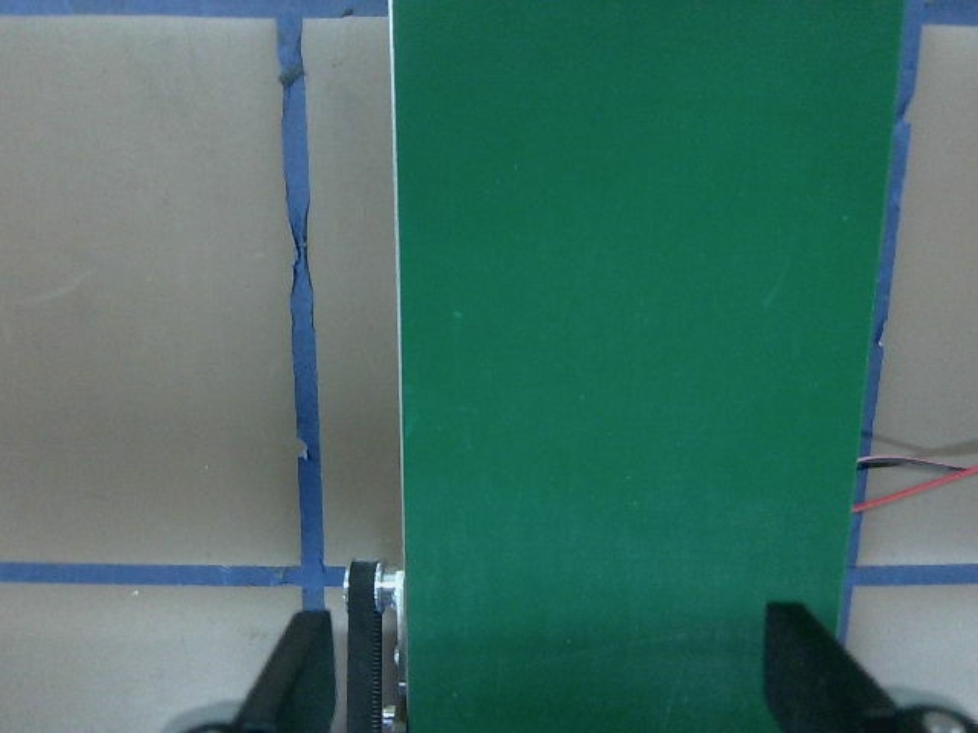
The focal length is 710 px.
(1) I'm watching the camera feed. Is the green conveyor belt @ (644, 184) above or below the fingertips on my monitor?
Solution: Above.
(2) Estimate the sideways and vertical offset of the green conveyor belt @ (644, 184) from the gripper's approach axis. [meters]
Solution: 0.03 m right and 0.11 m up.
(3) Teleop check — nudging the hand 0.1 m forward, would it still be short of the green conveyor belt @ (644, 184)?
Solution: no
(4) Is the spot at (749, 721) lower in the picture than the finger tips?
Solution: Yes.
